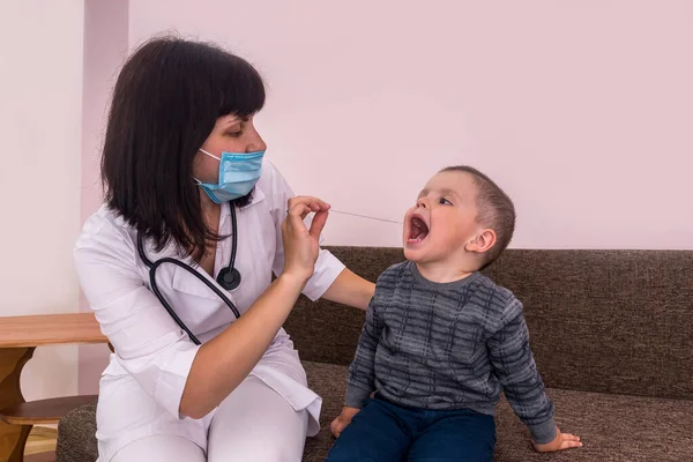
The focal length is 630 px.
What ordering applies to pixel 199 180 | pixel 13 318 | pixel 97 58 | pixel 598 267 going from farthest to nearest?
1. pixel 97 58
2. pixel 13 318
3. pixel 598 267
4. pixel 199 180

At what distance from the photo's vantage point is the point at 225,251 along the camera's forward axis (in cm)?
132

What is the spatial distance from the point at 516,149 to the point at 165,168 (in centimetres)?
112

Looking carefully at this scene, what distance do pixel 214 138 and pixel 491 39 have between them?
109cm

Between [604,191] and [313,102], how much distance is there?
1.06m

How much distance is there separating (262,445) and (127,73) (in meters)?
0.76

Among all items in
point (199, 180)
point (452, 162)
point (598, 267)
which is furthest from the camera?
point (452, 162)

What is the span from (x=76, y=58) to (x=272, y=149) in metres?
1.19

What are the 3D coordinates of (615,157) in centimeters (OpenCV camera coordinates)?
(77, -21, 181)

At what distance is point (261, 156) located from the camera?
1288 mm

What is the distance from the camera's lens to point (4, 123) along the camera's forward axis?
8.87 ft

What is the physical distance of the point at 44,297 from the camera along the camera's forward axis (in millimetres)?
2832

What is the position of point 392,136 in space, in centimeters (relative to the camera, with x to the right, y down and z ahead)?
(16, -32, 214)

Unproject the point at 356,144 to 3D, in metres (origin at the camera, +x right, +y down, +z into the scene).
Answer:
(0.03, -0.30, 2.21)

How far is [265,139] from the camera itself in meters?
2.44

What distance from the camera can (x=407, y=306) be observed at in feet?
4.09

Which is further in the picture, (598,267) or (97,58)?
(97,58)

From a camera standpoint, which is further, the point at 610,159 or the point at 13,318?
the point at 13,318

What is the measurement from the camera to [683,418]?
1.43 m

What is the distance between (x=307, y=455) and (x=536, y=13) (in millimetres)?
1432

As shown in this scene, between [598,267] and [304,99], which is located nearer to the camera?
[598,267]

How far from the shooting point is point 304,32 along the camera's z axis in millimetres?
2330

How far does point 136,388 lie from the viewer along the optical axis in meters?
1.24
